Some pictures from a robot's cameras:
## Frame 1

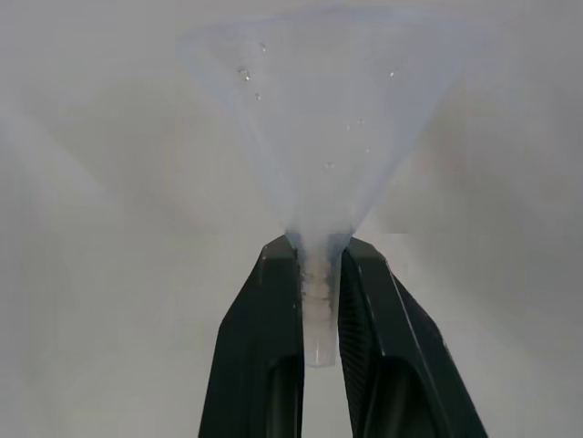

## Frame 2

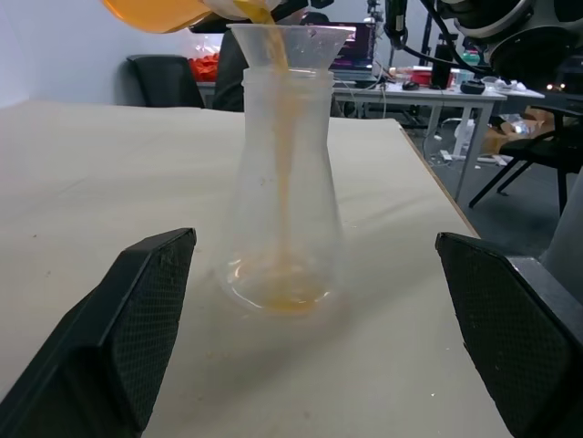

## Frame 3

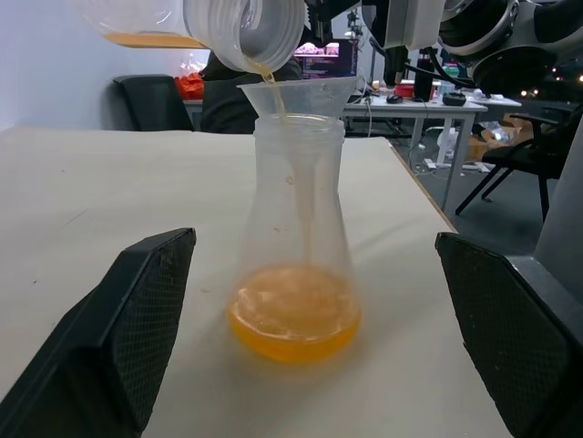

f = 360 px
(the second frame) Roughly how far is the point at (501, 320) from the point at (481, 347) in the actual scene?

0.012 m.

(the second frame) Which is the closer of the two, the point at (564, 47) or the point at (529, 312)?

The point at (529, 312).

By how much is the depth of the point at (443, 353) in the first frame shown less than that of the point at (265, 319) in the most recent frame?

0.149 m.

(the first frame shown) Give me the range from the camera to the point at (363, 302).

0.067 m.

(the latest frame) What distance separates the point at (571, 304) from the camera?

0.062 m.

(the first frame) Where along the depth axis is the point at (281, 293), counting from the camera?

0.068 m.

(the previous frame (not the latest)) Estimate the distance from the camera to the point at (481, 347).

0.081 m.

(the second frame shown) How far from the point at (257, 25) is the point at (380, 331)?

0.169 m.

